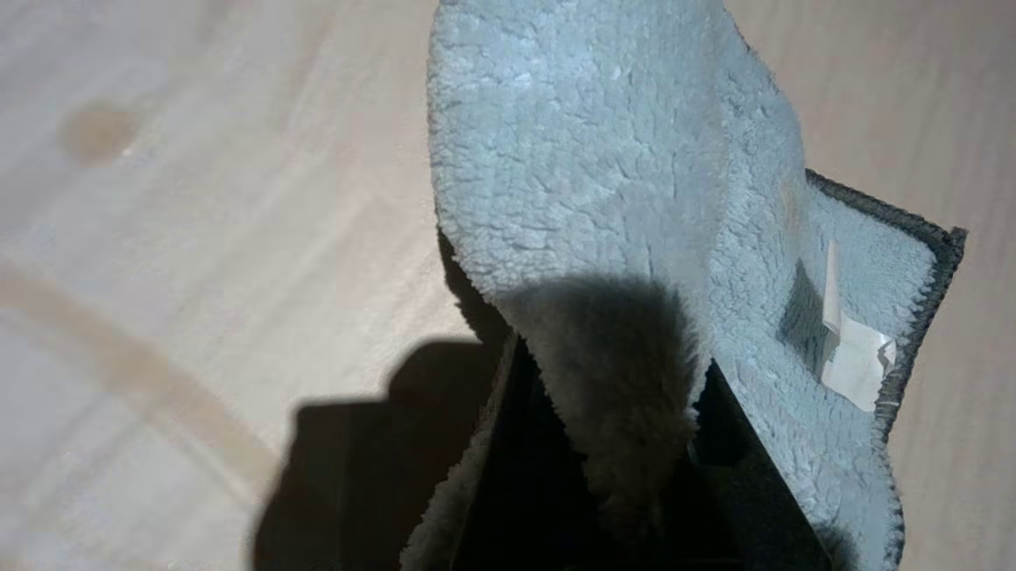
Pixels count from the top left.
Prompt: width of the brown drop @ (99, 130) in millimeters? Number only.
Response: 14

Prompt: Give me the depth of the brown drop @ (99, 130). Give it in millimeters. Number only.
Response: 116

